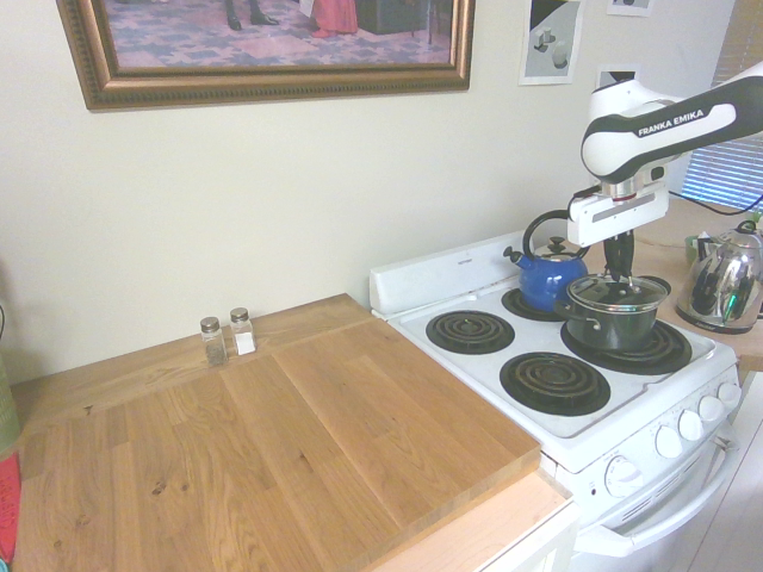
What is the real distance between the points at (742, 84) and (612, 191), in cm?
28.8
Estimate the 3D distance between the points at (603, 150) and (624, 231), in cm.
23.4
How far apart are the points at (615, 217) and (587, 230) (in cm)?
6.1
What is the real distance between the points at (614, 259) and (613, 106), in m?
0.272
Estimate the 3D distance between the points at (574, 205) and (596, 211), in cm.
4.0
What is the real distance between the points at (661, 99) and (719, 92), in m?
0.176
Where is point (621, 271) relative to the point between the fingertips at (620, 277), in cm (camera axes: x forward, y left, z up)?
-1.9, 0.7, 1.1
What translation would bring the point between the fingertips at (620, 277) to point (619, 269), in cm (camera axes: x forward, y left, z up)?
-2.1, 1.3, 1.3
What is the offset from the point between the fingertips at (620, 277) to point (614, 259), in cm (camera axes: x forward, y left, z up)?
-2.8, 2.5, 3.2
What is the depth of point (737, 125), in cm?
53.1
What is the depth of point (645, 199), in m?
0.842
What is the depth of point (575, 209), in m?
0.816
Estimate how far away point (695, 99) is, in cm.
55.8
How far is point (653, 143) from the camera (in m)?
0.614
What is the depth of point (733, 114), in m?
0.530
